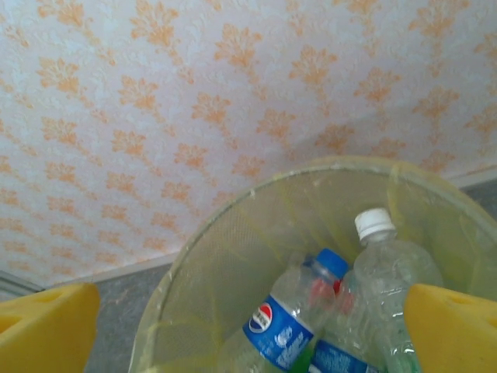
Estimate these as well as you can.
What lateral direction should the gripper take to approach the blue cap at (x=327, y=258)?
Right.
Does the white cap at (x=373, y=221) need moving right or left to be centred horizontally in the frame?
Left.
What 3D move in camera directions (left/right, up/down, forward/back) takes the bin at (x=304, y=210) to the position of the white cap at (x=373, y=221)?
Right by 0.058 m, down by 0.007 m, back by 0.030 m.
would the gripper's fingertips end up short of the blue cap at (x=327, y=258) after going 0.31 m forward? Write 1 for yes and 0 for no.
0
